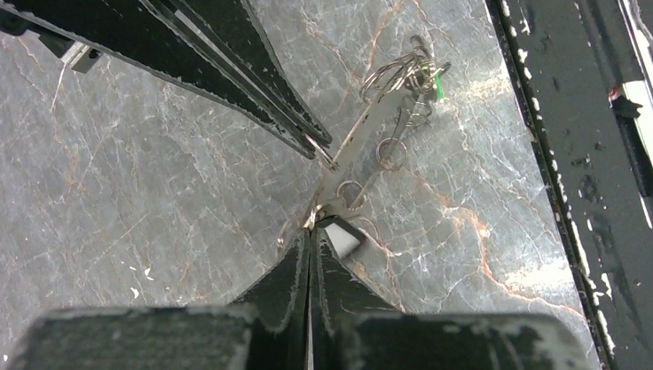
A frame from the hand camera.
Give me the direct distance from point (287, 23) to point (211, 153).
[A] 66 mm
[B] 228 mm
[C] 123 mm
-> [C] 123 mm
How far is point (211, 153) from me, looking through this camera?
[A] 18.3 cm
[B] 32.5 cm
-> [B] 32.5 cm
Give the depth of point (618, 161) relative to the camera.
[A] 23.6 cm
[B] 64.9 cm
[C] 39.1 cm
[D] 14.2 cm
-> [A] 23.6 cm
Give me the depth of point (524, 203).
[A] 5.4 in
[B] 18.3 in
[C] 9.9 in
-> [C] 9.9 in
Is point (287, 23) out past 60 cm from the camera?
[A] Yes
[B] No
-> [B] No
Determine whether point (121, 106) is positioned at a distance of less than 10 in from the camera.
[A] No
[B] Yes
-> [A] No
